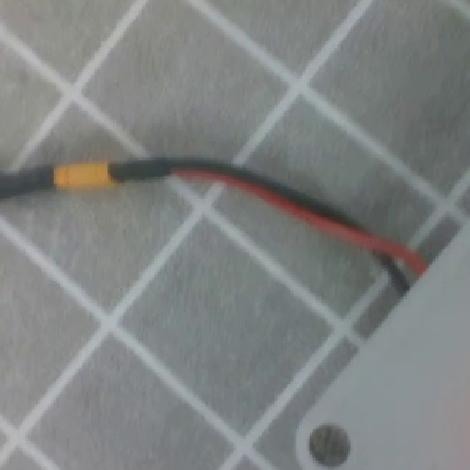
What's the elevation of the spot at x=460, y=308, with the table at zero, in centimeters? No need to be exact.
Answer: The spot at x=460, y=308 is 6 cm above the table.
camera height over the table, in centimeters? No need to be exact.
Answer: The lens's height over the table is 22 cm.
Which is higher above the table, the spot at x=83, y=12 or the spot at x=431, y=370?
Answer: The one that's higher is the spot at x=431, y=370.
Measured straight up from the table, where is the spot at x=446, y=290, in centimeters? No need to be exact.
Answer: The spot at x=446, y=290 is 6 cm above the table.
